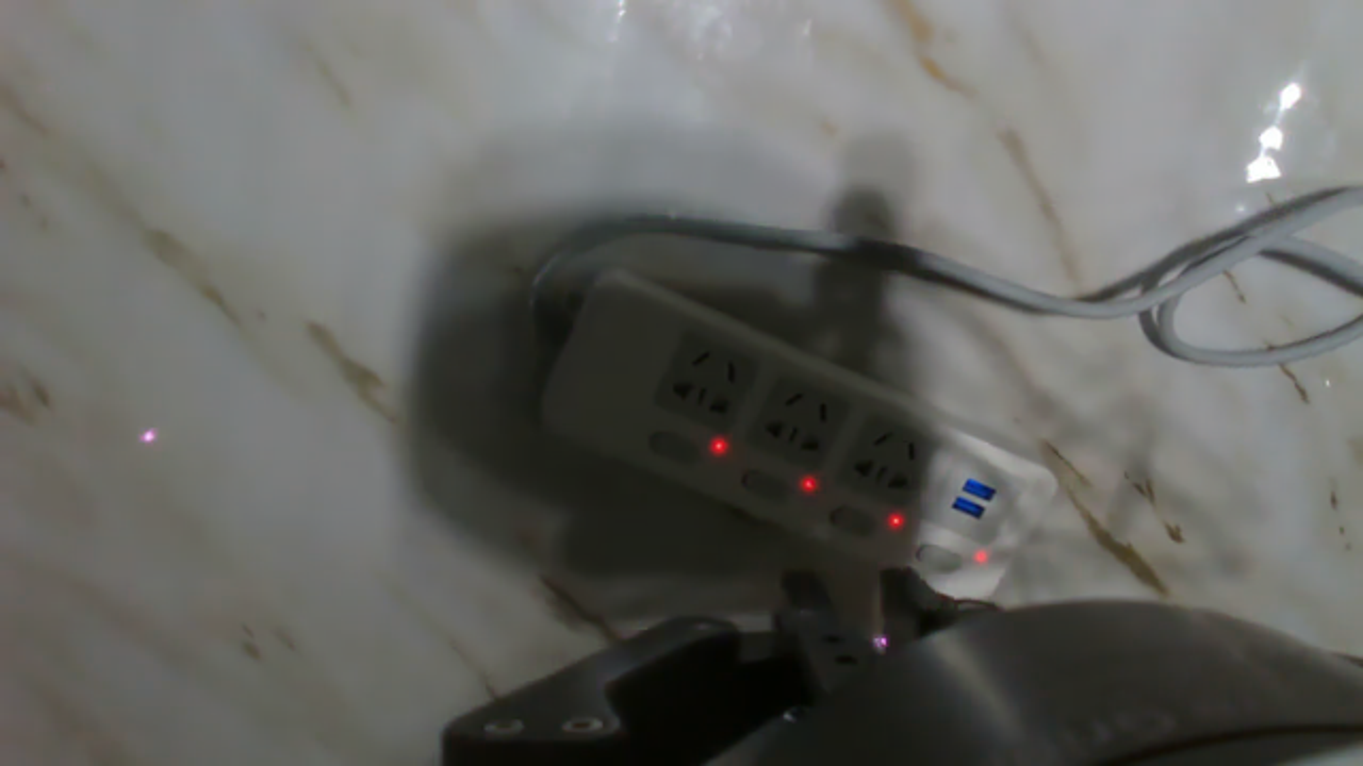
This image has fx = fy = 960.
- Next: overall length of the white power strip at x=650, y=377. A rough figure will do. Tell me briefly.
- around 212 millimetres
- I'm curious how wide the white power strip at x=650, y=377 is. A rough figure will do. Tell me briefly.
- Roughly 70 millimetres.
